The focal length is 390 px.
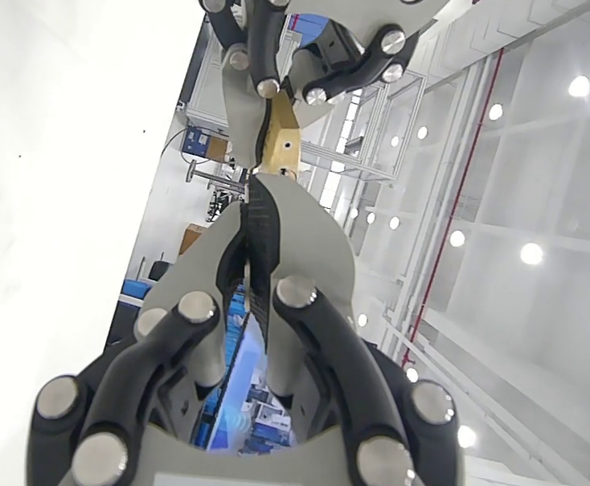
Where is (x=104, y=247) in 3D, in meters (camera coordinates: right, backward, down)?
(-0.194, -0.373, 0.007)

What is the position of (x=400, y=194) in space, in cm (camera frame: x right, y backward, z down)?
(204.0, -766.5, -92.0)

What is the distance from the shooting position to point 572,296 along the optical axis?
4676 mm

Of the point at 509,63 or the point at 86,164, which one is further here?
the point at 509,63

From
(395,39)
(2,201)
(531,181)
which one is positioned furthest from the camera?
(531,181)

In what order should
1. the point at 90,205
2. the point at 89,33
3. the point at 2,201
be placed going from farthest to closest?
the point at 90,205 > the point at 89,33 > the point at 2,201

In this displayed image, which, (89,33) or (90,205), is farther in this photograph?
(90,205)

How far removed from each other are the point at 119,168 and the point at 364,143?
10.531ft

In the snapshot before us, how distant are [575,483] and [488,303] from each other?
221.5 centimetres

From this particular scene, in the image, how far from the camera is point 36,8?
0.16 m

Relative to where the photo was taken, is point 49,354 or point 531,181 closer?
point 49,354

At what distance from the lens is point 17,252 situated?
21.8cm

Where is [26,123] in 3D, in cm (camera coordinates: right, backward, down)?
(-14.8, -18.5, -6.6)

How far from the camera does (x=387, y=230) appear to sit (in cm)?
775.8

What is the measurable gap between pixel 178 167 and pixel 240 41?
4.17 meters

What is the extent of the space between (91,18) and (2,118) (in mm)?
95

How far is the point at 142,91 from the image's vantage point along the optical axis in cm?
34.1

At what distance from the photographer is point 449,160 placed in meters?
6.78

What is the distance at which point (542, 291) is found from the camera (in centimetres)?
508.0

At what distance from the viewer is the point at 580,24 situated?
492.8 cm

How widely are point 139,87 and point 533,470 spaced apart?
19.506 feet

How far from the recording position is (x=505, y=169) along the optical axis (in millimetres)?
5717
